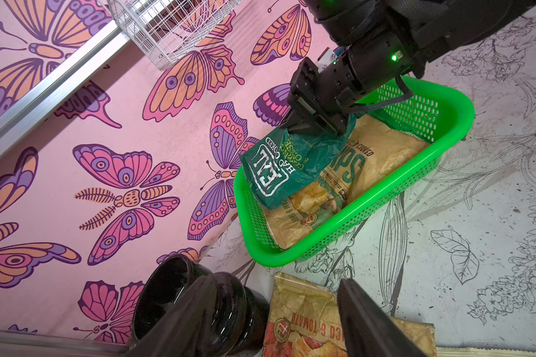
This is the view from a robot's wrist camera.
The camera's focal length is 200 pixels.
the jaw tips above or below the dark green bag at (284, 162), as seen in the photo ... below
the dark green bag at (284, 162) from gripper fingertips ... 8 inches
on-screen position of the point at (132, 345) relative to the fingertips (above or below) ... below
